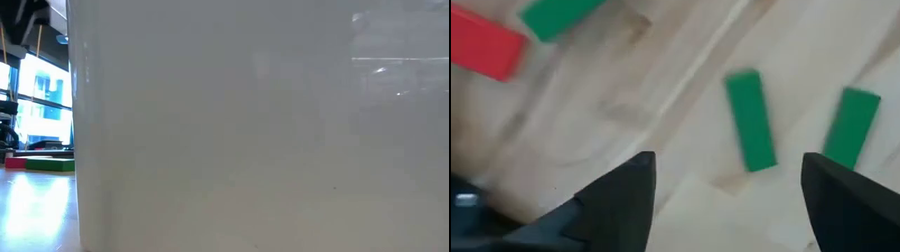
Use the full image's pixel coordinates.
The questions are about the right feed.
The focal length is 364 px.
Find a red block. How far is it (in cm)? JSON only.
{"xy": [466, 37], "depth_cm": 22.1}
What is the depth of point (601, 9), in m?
0.24
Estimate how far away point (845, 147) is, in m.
0.30
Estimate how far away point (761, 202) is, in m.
0.31
